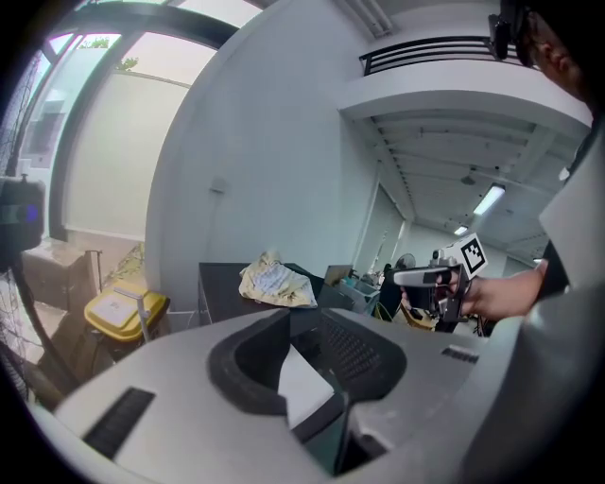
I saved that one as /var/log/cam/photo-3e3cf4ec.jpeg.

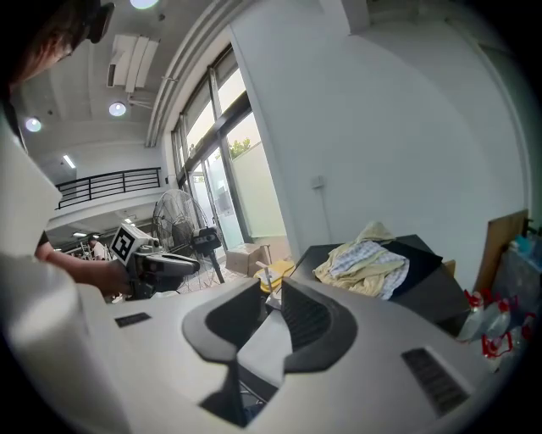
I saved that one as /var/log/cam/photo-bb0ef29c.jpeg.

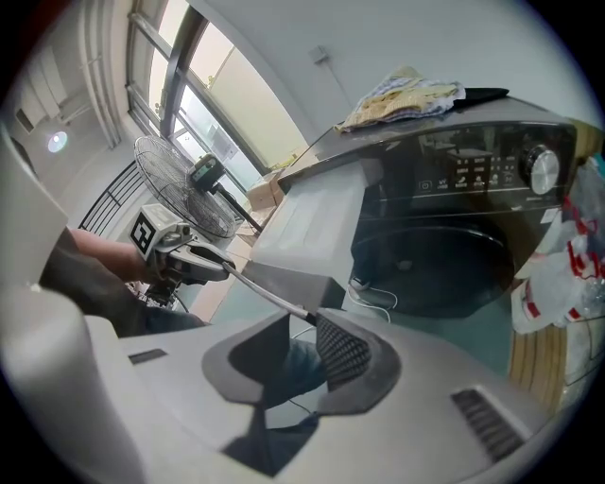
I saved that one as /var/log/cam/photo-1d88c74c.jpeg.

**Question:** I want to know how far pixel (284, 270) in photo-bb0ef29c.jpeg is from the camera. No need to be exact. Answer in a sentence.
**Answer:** That's 108 cm.

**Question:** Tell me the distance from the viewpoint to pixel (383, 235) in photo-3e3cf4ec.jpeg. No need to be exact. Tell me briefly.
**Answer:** About 354 cm.

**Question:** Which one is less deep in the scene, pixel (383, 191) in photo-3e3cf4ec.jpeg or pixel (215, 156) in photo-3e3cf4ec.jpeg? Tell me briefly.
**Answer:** Pixel (215, 156) in photo-3e3cf4ec.jpeg.

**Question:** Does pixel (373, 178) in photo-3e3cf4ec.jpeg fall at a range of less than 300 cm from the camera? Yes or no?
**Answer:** Yes.

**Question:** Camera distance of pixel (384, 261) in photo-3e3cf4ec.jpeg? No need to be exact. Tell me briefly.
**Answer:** Roughly 431 cm.

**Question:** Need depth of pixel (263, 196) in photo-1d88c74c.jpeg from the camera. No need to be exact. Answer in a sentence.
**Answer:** It's about 140 cm away.

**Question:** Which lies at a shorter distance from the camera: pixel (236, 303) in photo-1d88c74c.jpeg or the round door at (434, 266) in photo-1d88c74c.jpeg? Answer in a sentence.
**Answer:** Pretty sure it's the round door at (434, 266) in photo-1d88c74c.jpeg.

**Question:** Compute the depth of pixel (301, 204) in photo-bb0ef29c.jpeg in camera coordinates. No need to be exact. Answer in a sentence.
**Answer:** It's about 103 cm away.

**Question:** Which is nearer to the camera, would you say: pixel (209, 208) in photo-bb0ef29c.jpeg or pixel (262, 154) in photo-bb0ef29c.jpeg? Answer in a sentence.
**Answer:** The nearer one is pixel (262, 154) in photo-bb0ef29c.jpeg.

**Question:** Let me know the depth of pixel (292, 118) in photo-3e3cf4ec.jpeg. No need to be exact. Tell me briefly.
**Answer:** 90 cm from the camera.

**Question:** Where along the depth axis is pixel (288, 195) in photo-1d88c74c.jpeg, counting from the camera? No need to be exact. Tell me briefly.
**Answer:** 32 cm, roughly.

